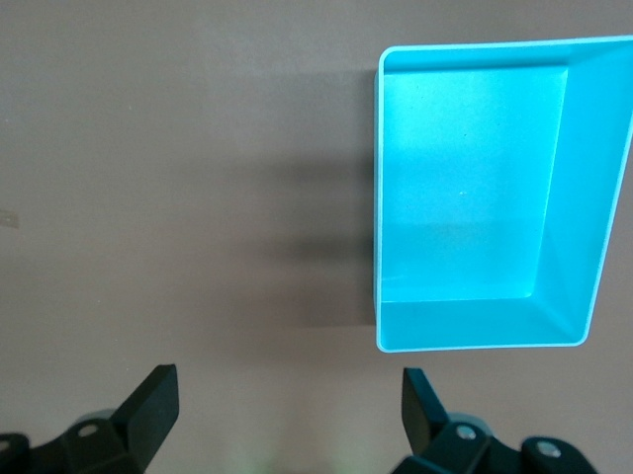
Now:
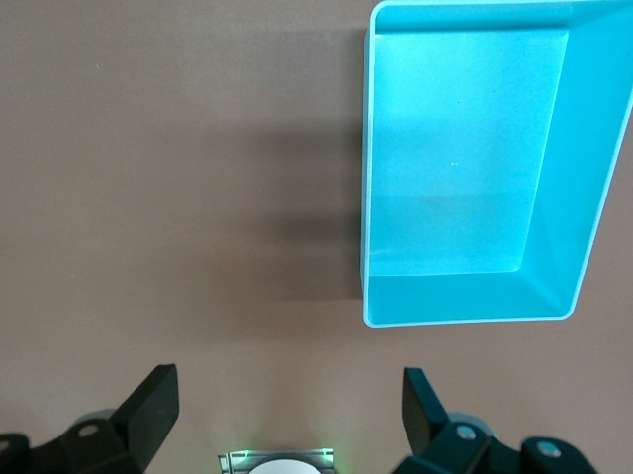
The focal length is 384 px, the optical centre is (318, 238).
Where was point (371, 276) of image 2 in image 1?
[383, 302]
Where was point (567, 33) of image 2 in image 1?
[566, 70]
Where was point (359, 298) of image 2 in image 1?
[373, 324]
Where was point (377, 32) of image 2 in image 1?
[386, 72]
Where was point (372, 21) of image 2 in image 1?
[381, 62]
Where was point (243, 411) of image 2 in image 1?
[258, 437]
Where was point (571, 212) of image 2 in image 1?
[579, 239]
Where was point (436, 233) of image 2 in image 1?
[447, 260]
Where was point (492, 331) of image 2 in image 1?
[506, 357]
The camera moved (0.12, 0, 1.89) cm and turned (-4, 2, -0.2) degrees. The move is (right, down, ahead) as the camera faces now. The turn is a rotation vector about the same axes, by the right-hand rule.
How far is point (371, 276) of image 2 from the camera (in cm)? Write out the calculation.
In image 1: (383, 302)
Lens distortion: small
Corrected for the turn = (383, 302) rotated by (4, -2, 0.2) degrees = (369, 275)
Parallax in x = 369 - 371 = -2 px, too small to triangulate
Depth ~ 51.9 cm
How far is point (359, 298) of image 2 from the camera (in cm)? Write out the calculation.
In image 1: (373, 324)
Lens distortion: small
Corrected for the turn = (373, 324) rotated by (4, -2, 0.2) degrees = (359, 296)
Parallax in y = 296 - 298 = -2 px, too small to triangulate
Depth ~ 53.2 cm
